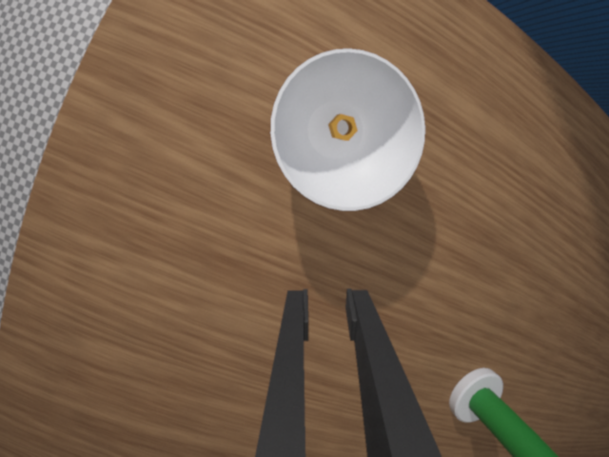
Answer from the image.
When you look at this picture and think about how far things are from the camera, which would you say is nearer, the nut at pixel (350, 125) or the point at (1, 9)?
The nut at pixel (350, 125).
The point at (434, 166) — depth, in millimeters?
Roughly 463 mm.
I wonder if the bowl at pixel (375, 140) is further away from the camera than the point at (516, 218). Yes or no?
No.
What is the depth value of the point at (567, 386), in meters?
Roughly 0.628 m.
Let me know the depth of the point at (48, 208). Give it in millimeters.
Roughly 377 mm.
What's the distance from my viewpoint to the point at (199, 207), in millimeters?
Roughly 415 mm.
